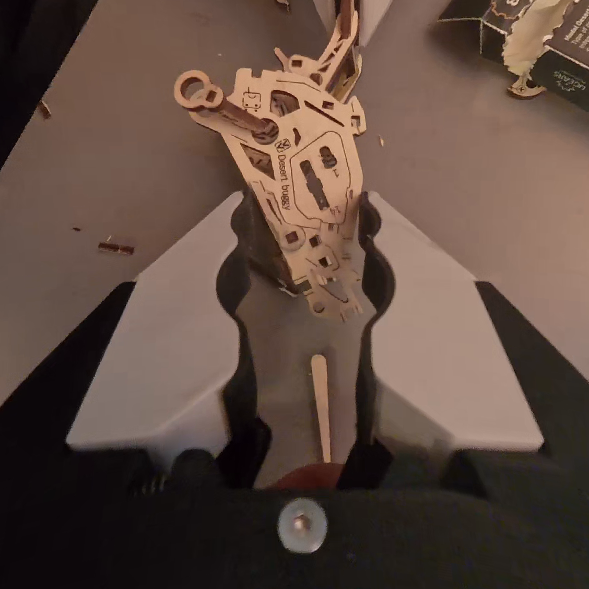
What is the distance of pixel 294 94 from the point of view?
0.137 meters

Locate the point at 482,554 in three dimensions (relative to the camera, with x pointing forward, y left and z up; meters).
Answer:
(0.051, -0.021, -0.028)

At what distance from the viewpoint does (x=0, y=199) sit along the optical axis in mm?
237

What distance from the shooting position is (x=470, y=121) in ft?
0.575

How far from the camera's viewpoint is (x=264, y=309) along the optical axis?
19.8cm

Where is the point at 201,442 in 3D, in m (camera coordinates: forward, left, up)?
(0.072, 0.015, -0.023)

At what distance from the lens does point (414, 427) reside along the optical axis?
0.231 feet

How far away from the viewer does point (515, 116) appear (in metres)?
0.171

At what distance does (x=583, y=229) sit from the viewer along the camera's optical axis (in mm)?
165

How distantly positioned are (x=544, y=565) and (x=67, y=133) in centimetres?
26.4

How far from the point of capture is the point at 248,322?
200 millimetres

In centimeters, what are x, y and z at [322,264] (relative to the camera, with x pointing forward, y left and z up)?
(14.9, -1.1, 1.2)

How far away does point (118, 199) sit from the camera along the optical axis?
0.718ft
